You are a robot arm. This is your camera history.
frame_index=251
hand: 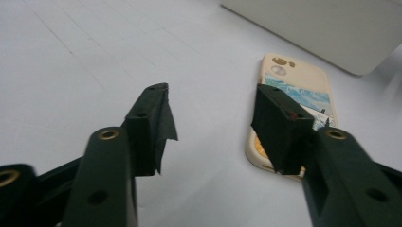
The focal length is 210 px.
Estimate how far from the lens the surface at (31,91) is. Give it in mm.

176 millimetres

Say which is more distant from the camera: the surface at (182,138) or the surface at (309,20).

the surface at (309,20)

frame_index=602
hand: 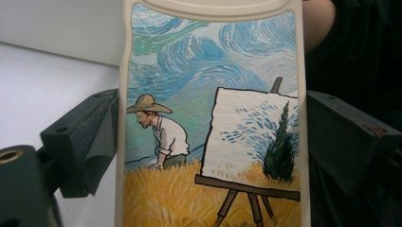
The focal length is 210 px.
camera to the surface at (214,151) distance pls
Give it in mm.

82 millimetres

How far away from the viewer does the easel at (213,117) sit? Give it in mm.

81 millimetres

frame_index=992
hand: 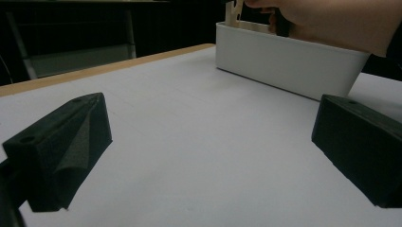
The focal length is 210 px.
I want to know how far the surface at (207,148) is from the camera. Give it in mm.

239 millimetres

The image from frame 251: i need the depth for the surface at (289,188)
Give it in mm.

155 millimetres

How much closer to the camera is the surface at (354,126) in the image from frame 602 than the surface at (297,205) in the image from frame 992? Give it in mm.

114 millimetres

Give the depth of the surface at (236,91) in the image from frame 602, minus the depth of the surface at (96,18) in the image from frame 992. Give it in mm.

-1498 millimetres

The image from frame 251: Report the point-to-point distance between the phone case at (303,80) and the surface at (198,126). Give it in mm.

140 millimetres

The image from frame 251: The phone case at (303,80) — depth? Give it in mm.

235 millimetres

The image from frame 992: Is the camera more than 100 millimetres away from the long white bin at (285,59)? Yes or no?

yes

